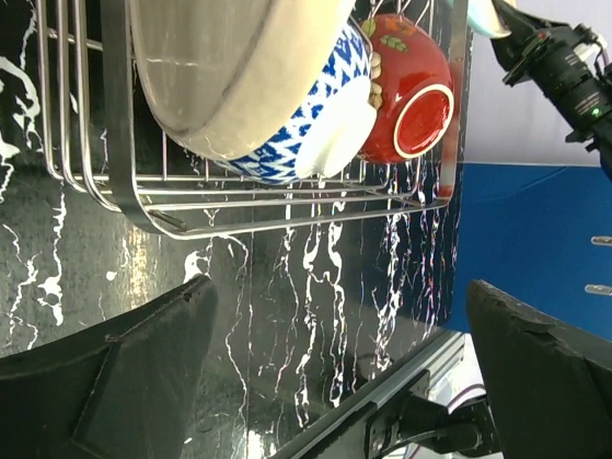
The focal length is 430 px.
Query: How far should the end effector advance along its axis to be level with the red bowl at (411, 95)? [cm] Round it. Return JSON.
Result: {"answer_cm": 18}
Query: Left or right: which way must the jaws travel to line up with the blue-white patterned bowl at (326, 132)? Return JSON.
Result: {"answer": "left"}
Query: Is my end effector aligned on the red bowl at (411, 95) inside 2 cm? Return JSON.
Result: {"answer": false}
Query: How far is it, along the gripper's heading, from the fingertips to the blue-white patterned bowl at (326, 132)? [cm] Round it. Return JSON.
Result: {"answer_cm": 11}
